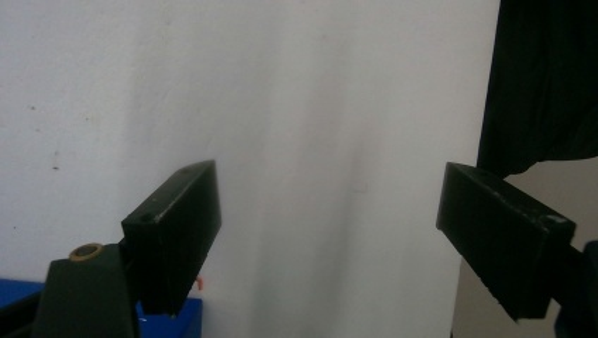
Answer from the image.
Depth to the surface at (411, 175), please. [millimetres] Its depth is about 165 mm.
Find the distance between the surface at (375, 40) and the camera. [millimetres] Around 158 mm.
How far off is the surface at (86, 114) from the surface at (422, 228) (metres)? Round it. It comes to 0.19 m.
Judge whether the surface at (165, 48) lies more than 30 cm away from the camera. no
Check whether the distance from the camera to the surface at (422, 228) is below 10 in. yes
